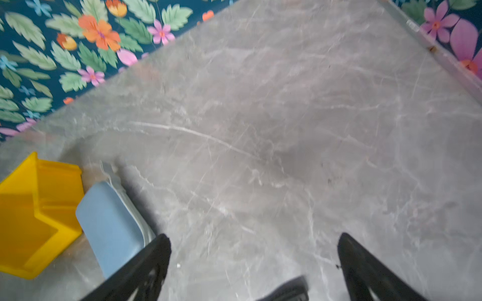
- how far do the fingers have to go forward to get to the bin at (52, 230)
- Looking down the gripper's axis, the fingertips are behind the bin at (52, 230) by 139 mm.
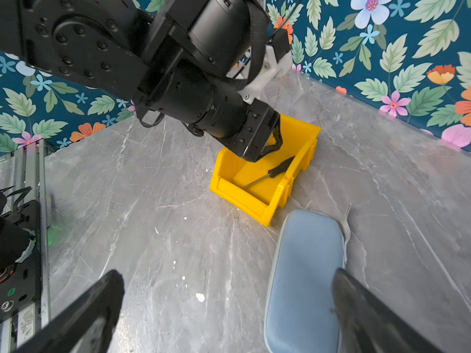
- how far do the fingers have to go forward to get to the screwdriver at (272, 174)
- Looking down the gripper's axis, the fingertips are behind the screwdriver at (272, 174) by 270 mm.
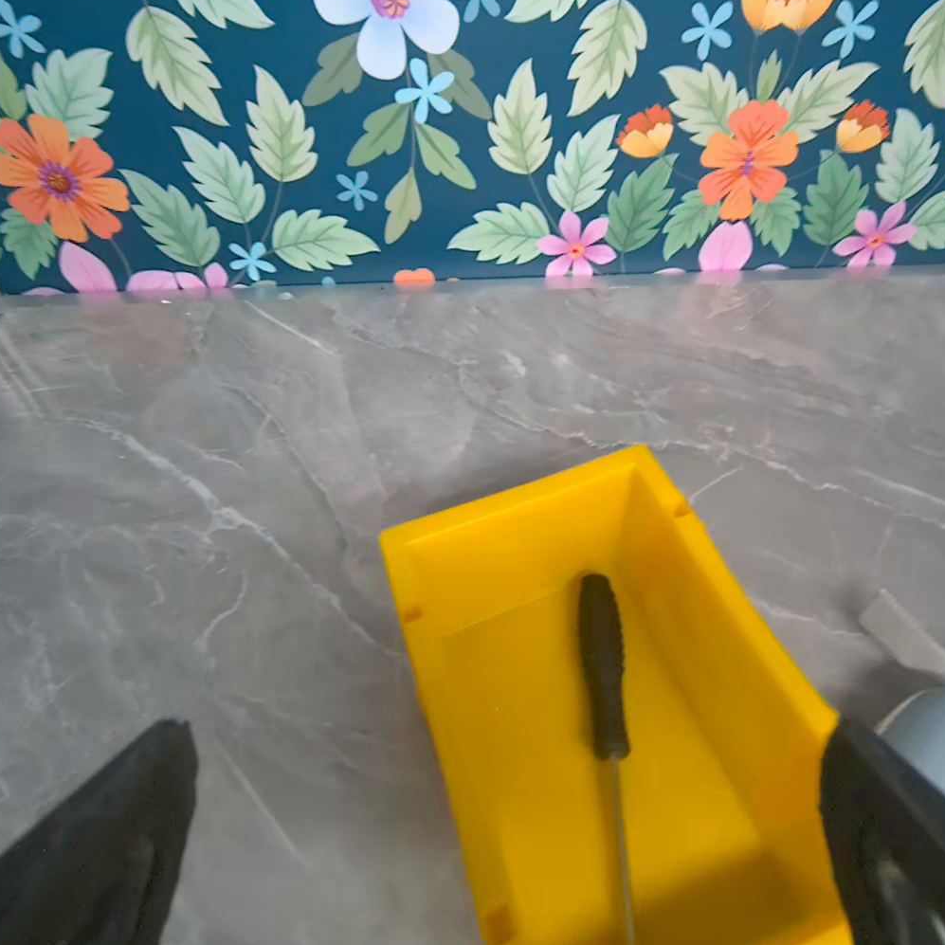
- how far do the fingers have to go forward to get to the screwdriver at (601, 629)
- Looking down the gripper's axis, the fingertips are behind the screwdriver at (601, 629) by 146 mm.
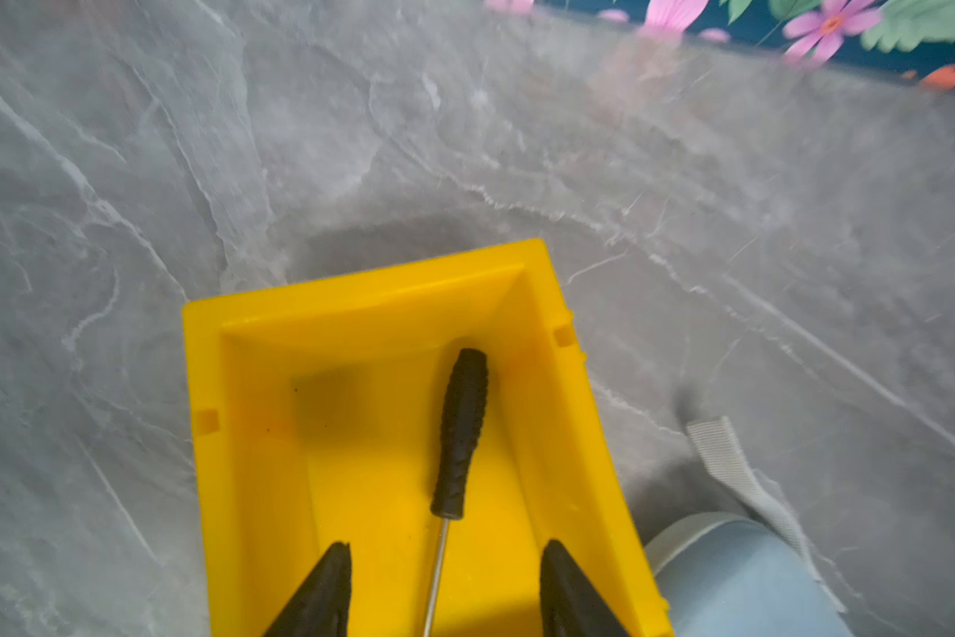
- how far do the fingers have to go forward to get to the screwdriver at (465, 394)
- Looking down the gripper's axis, the fingertips are behind the screwdriver at (465, 394) by 81 mm.
